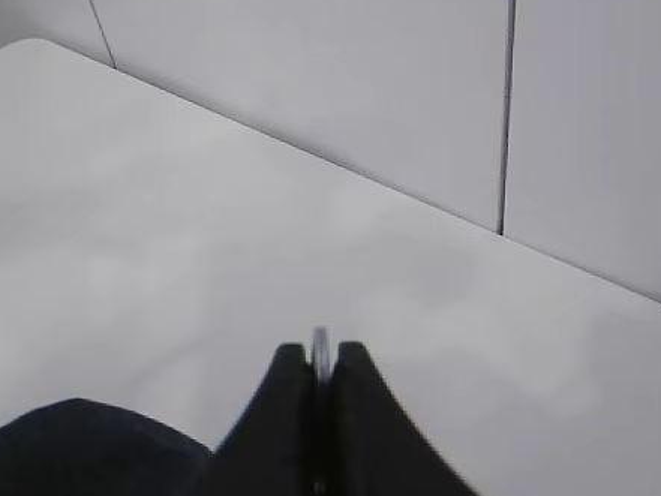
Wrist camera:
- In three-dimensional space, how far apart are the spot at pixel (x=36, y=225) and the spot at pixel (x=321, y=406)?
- Straight line: 19.1 inches.
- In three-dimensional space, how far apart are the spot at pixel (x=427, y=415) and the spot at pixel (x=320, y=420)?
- Straight line: 11.1 inches.
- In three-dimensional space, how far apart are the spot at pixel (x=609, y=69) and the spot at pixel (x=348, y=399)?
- Straight line: 11.7 inches.
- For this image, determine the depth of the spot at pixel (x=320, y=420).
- Estimated at 4.1 inches.
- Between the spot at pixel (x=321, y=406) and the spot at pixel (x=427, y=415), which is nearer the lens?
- The spot at pixel (x=321, y=406) is closest.
